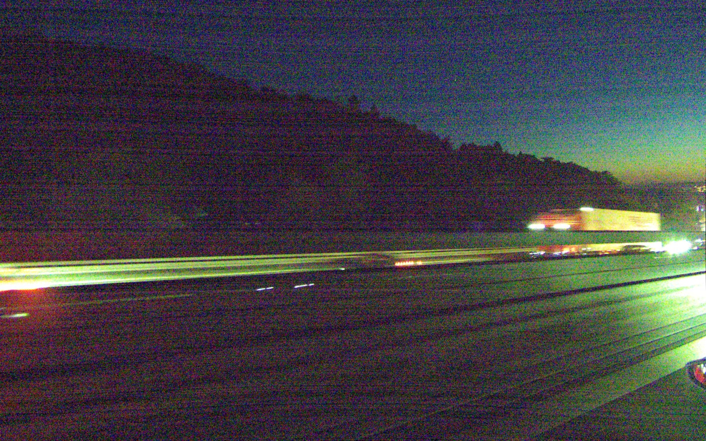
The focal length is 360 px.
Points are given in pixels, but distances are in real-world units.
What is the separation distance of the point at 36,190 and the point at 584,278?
83.3 meters

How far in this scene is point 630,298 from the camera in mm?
5090

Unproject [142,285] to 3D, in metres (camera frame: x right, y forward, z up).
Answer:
(-1.22, 2.08, -0.34)

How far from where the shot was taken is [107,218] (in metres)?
36.5

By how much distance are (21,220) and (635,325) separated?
76.7 metres

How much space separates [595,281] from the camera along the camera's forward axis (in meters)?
4.60

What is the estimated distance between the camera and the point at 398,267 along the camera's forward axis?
3.04 m

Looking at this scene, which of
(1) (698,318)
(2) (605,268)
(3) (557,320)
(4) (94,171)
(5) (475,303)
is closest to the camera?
(5) (475,303)

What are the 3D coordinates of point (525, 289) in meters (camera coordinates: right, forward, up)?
(1.81, 3.85, -0.68)

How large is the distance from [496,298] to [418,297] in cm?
102

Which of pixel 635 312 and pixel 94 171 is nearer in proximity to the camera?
pixel 635 312

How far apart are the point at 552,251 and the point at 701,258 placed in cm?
412

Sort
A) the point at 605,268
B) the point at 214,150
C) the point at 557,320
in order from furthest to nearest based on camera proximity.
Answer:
the point at 214,150
the point at 605,268
the point at 557,320

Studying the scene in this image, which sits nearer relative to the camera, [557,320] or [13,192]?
[557,320]

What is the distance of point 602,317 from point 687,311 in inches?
103

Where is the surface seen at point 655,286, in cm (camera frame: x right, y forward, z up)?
(447, 539, -91)

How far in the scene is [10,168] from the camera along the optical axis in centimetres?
6936

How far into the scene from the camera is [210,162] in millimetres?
76977

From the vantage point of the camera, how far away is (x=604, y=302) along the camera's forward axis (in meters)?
4.76

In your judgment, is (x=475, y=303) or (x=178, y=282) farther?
(x=475, y=303)

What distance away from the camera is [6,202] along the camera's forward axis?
185ft

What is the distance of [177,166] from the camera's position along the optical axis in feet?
138

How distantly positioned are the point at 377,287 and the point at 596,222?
30650 mm
